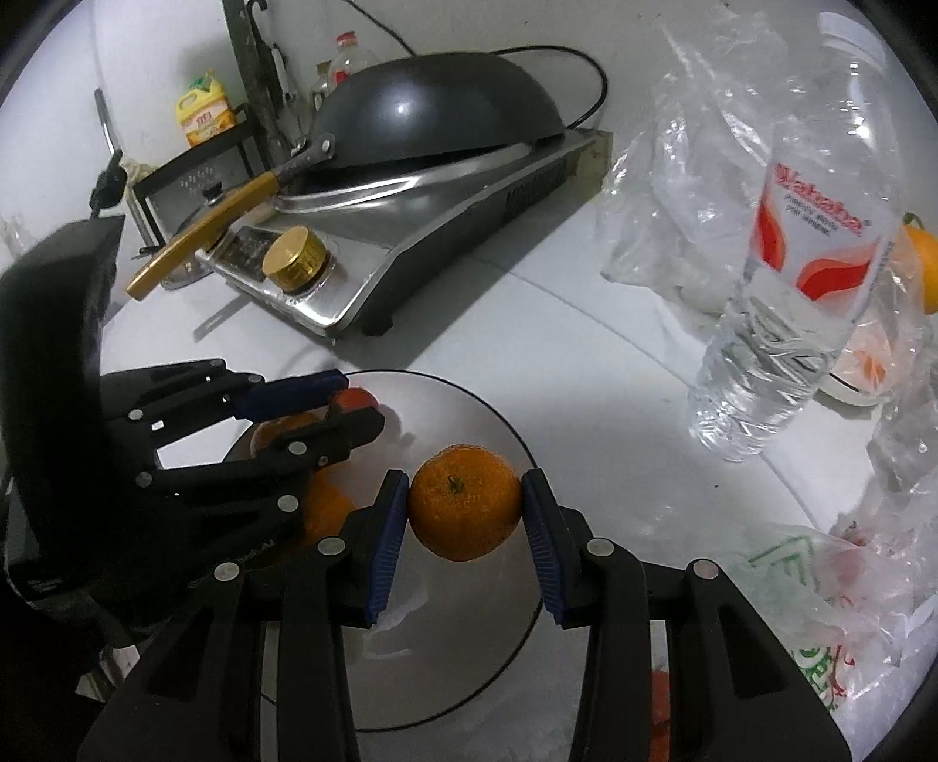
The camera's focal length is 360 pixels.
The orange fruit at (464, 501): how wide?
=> 3.8 centimeters
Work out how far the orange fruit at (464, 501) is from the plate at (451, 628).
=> 7.1 centimeters
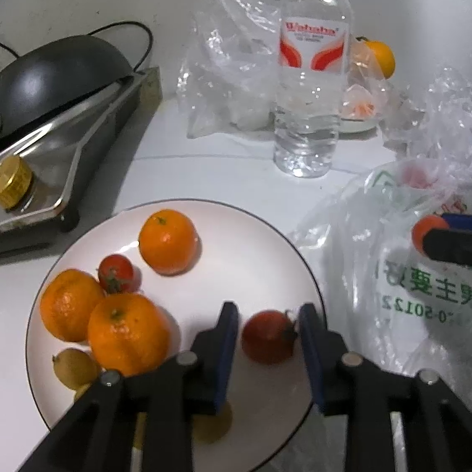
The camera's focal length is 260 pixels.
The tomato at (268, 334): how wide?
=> 2.5 centimeters
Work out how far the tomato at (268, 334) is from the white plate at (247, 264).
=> 6.0 centimeters
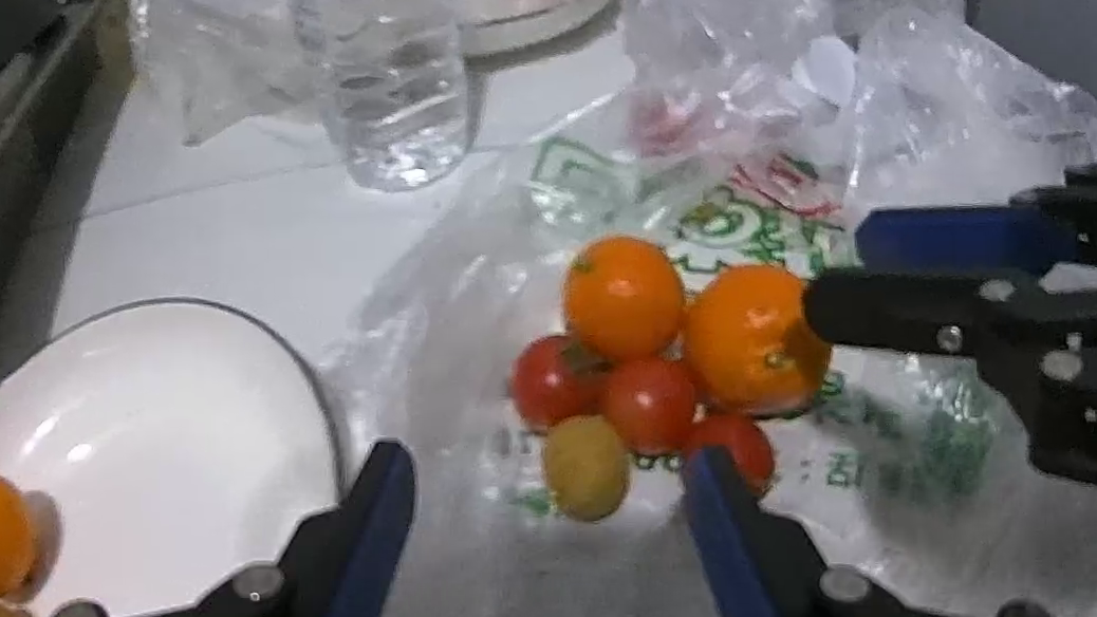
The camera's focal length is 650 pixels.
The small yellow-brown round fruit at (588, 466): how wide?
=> 2.3 centimeters
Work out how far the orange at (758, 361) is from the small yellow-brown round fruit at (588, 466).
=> 5.3 centimeters
